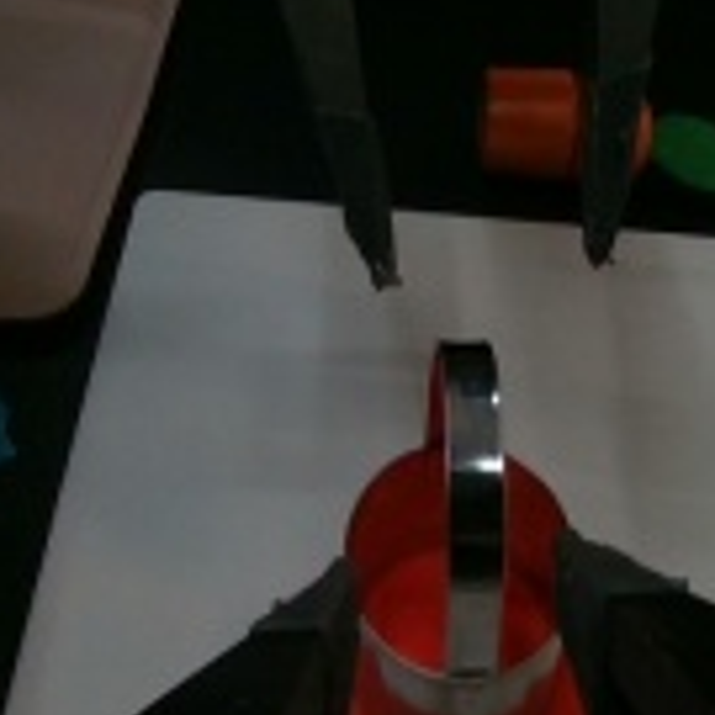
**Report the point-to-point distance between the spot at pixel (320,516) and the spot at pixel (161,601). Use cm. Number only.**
4.9

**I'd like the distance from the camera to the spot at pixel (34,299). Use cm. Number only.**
29.6

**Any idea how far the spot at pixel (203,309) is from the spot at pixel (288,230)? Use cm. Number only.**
4.9

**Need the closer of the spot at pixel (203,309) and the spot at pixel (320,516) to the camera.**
spot at pixel (320,516)

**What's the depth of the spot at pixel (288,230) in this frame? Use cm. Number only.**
33.4

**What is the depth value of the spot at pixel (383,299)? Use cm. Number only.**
31.2

